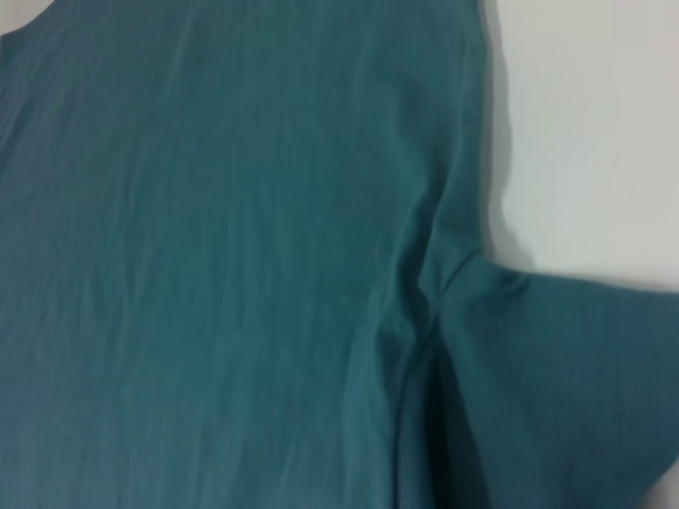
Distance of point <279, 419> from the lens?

29 centimeters.

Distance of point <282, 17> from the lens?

41 centimeters.

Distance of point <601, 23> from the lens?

27 centimeters.

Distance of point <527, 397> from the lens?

23 centimeters.

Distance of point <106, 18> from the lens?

58 centimeters.

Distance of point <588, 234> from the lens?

24 centimeters.

